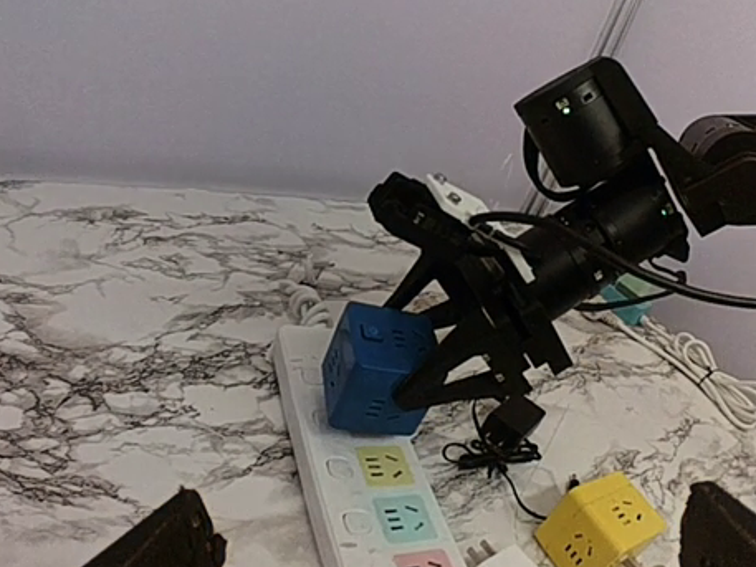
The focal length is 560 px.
Suppose the image is mirrored top-to-bottom; is the blue cube at 378,347 then positioned lower in it than the white power strip?
Yes
Scanning the photo from top to bottom, do you reach the white power strip after the blue cube at 378,347?
Yes
